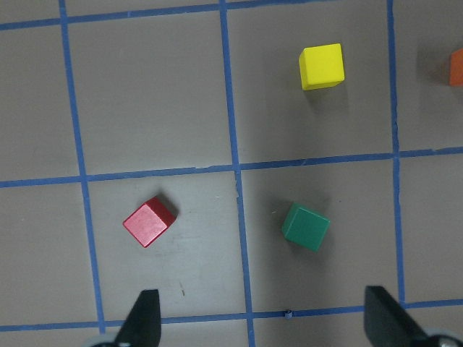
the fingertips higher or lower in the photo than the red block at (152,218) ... Lower.
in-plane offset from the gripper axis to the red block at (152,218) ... 13.0 centimetres to the left, 4.0 centimetres down.
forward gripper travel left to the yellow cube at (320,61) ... 31.0 centimetres.
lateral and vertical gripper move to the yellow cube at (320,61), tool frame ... 10.2 centimetres to the right, 17.5 centimetres up.
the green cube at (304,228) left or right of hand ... Right.
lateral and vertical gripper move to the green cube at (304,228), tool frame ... 8.5 centimetres to the right, 5.1 centimetres down.
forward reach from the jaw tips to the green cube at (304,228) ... 30.4 centimetres.
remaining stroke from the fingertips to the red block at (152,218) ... 31.0 centimetres.
